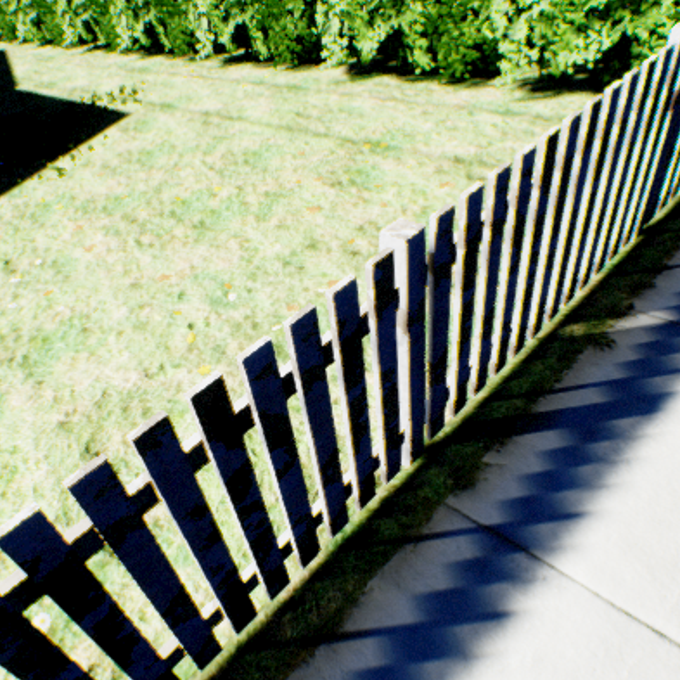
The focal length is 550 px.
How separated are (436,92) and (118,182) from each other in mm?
3973

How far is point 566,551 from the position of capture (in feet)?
7.60

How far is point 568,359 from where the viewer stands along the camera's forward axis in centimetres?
320

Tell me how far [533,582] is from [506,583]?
0.11 metres

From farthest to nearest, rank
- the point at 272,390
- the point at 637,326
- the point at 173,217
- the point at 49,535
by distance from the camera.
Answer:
the point at 173,217
the point at 637,326
the point at 272,390
the point at 49,535

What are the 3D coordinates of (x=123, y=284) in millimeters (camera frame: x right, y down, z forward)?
(-1839, -457, 4571)

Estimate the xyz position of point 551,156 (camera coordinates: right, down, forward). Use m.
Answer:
(0.91, -0.79, 2.63)

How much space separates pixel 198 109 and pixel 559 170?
6.60m

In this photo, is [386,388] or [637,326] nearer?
[386,388]

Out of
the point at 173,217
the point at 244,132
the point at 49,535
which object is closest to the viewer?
the point at 49,535

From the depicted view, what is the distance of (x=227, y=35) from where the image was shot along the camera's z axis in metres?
8.93

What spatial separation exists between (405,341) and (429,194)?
3160 millimetres

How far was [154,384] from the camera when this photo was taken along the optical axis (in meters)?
3.53

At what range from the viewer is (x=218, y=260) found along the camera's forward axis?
470cm

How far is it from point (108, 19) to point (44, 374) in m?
10.0

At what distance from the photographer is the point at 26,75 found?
38.5 ft

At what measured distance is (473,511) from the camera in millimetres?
2496

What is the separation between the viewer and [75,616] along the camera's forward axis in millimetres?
1442

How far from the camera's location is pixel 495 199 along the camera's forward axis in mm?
2399

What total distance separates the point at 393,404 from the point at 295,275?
219 cm

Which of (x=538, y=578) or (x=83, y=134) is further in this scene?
(x=83, y=134)

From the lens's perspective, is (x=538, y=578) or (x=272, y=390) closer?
(x=272, y=390)

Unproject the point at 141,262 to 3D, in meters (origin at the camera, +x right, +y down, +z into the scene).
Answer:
(-1.78, -0.68, 4.84)
